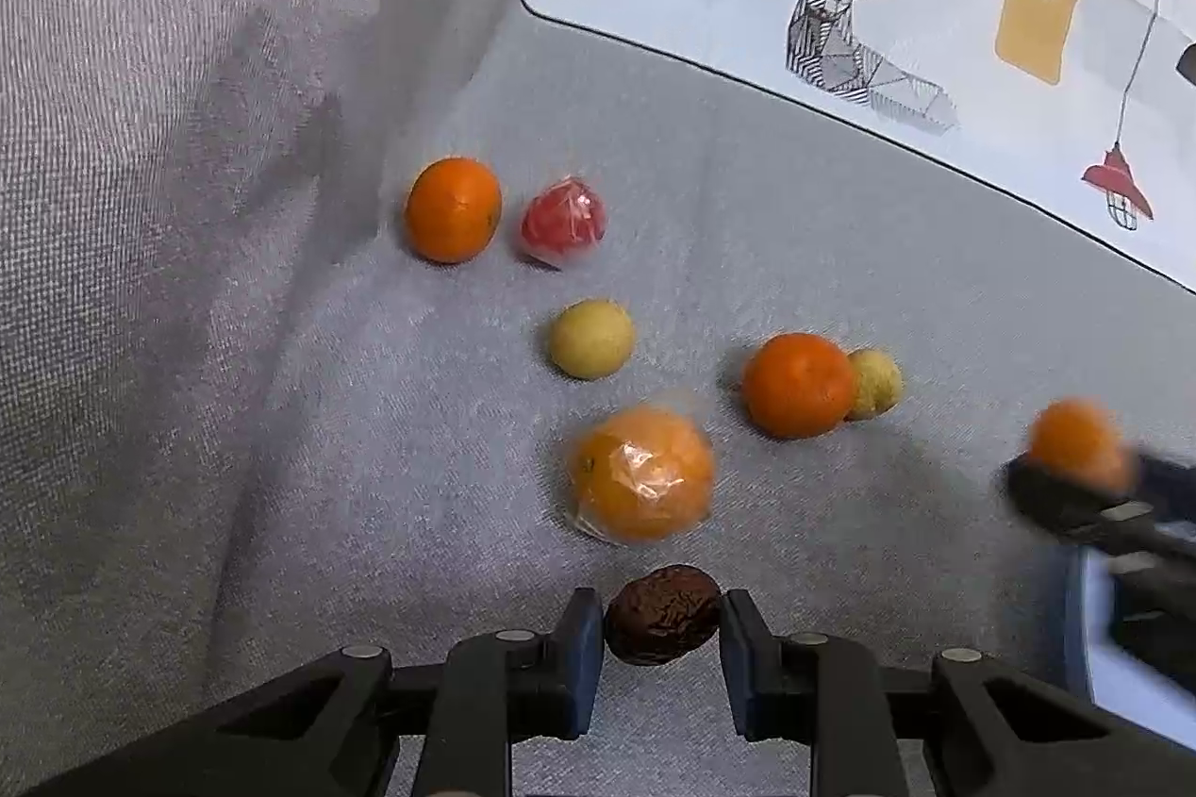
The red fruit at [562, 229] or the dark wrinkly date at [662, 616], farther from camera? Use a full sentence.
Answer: When the red fruit at [562, 229] and the dark wrinkly date at [662, 616] are compared by camera distance, the farther is the red fruit.
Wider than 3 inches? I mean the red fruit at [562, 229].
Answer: No
